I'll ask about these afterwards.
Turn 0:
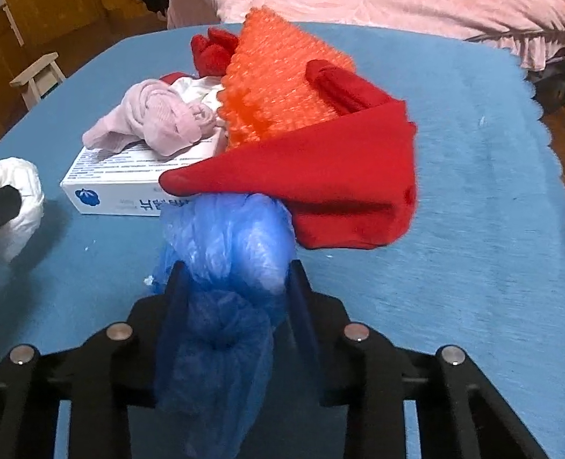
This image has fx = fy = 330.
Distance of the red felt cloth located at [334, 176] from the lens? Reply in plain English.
In this image, the depth of the red felt cloth located at [334, 176] is roughly 14.1 centimetres.
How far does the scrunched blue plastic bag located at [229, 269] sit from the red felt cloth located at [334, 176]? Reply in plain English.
Straight-line distance, the red felt cloth located at [334, 176] to the scrunched blue plastic bag located at [229, 269]: 6.0 centimetres.
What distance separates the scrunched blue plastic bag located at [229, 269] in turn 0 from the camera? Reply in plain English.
The estimated depth of the scrunched blue plastic bag located at [229, 269] in turn 0 from the camera is 12.3 centimetres.
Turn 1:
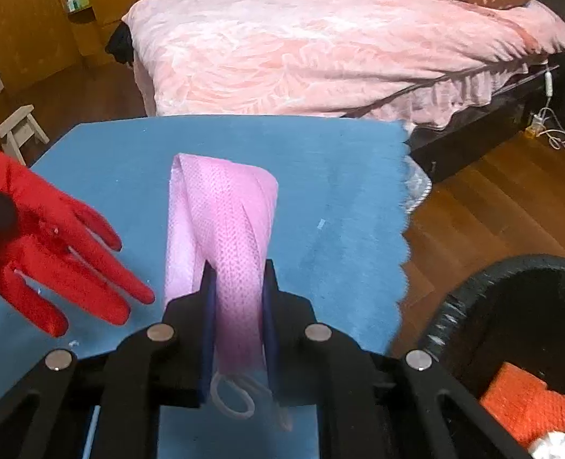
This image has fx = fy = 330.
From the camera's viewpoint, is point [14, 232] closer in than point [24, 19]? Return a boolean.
True
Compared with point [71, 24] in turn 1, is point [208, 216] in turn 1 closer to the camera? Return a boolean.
True
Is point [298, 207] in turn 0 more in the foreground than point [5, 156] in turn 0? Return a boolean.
True
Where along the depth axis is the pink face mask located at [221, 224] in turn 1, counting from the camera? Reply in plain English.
The pink face mask located at [221, 224] in turn 1 is at a depth of 11.9 centimetres.
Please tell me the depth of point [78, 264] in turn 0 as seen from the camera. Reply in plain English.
The distance between the lens and point [78, 264] in turn 0 is 17.6 centimetres.
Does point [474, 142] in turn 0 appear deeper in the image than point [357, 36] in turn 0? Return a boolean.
False
